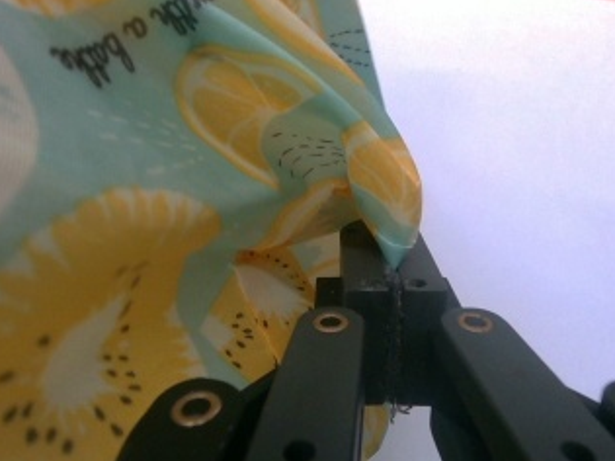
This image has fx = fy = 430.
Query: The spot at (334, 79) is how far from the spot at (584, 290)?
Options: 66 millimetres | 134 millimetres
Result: 134 millimetres
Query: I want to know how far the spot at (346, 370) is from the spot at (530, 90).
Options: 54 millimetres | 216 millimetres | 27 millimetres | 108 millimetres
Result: 216 millimetres
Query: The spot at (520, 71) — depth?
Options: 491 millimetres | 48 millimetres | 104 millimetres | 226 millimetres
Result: 226 millimetres
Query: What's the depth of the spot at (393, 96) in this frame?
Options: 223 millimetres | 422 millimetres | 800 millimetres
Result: 223 millimetres
